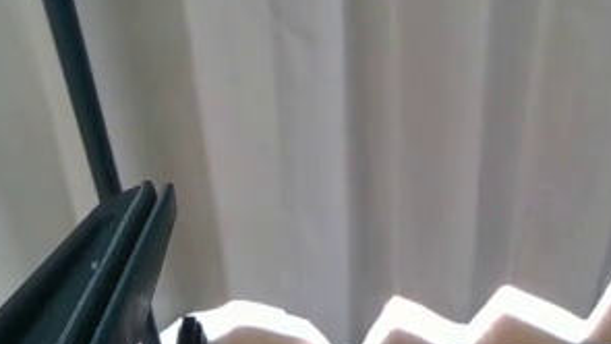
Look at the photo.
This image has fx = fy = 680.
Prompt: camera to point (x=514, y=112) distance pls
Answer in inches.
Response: 32.9 in

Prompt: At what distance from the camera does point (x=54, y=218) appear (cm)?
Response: 95.6 cm

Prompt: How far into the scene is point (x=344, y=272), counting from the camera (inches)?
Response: 35.1 in

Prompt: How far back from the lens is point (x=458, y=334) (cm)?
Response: 101.5 cm

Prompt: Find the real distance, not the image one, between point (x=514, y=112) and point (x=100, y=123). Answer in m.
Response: 0.488 m

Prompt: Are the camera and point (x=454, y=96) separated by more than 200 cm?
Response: no

